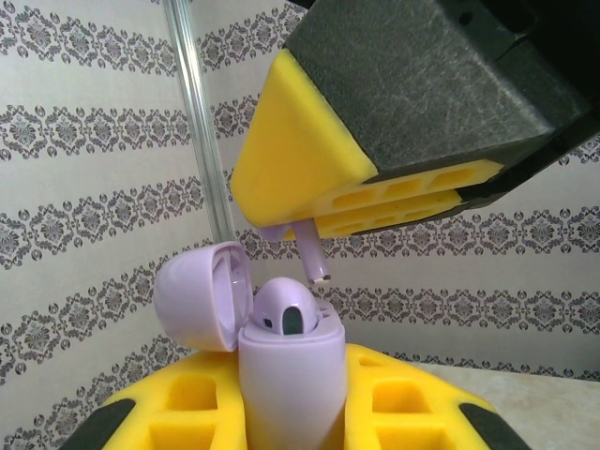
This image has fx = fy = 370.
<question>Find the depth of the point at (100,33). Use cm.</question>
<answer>Relative to the camera, the point at (100,33) sits at a depth of 59.6 centimetres.</answer>
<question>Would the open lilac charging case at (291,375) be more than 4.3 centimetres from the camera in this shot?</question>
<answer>Yes.</answer>
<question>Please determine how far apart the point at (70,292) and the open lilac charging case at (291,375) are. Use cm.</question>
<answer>Between the point at (70,292) and the open lilac charging case at (291,375), the distance is 56.5 centimetres.</answer>
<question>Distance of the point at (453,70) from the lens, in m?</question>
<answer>From the viewpoint of this photo, the point at (453,70) is 0.071 metres away.</answer>
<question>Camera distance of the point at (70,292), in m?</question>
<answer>From the lens, the point at (70,292) is about 0.531 metres away.</answer>
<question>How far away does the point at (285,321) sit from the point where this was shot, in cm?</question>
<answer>From the viewpoint of this photo, the point at (285,321) is 7.8 centimetres away.</answer>
